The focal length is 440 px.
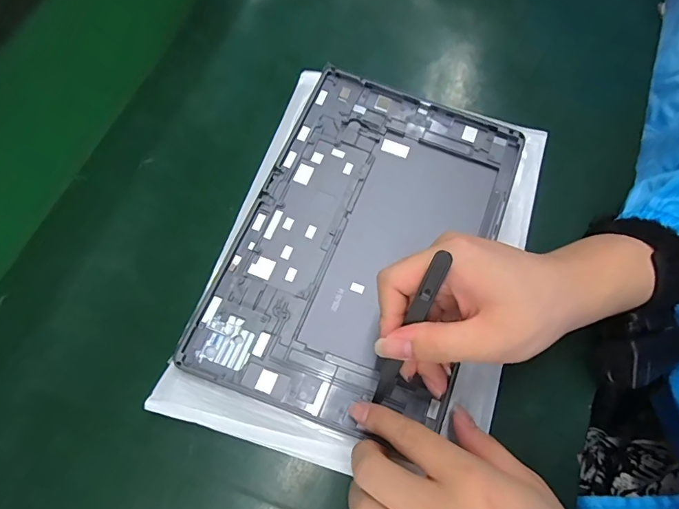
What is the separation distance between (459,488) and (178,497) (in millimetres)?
163

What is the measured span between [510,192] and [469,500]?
223 millimetres

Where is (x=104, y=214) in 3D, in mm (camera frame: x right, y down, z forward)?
(-162, -26, 323)

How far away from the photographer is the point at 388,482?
0.204 metres

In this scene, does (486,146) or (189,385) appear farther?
(486,146)

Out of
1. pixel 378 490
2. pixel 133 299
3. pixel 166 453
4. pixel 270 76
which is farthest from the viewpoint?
pixel 270 76

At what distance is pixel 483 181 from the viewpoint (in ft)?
1.097

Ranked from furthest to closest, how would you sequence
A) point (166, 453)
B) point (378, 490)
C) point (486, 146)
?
point (486, 146)
point (166, 453)
point (378, 490)

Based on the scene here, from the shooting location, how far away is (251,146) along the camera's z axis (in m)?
0.354

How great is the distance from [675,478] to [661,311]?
103 millimetres

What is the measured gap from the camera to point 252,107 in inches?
14.63

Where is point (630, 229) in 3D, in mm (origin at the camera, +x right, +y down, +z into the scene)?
(179, -15, 262)

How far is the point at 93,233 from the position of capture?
317 millimetres

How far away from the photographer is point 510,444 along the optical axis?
0.273 m

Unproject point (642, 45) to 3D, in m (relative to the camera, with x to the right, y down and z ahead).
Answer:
(0.278, -0.190, 0.404)

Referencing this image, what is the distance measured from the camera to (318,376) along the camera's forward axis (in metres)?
0.275

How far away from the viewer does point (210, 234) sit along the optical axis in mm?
319

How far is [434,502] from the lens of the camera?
0.192 metres

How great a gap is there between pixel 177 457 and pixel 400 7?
41.9 cm

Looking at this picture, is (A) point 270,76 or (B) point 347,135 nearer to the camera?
(B) point 347,135

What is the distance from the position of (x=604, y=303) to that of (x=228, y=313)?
0.226 metres

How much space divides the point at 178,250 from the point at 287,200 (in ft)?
0.271
